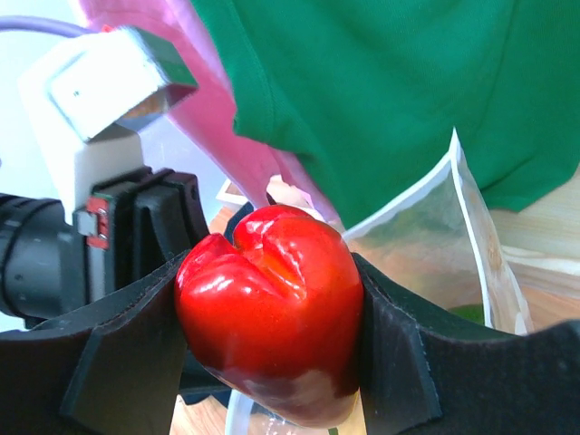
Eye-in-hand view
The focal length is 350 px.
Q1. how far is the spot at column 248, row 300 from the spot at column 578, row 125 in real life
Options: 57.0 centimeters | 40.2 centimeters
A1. 40.2 centimeters

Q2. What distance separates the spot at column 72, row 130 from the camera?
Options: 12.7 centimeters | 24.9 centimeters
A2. 12.7 centimeters

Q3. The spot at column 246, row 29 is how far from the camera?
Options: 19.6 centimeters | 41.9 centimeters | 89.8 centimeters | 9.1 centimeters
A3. 19.6 centimeters

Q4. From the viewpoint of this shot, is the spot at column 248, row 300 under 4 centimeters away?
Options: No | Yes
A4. No

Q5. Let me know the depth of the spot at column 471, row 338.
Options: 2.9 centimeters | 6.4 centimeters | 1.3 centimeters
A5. 6.4 centimeters

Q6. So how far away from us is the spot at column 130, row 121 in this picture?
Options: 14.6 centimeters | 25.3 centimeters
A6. 14.6 centimeters

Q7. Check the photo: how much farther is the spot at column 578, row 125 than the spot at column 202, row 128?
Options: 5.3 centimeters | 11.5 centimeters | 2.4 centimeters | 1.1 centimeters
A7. 11.5 centimeters

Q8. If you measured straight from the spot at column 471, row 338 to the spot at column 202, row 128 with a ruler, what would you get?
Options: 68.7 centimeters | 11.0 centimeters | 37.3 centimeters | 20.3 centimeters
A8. 20.3 centimeters

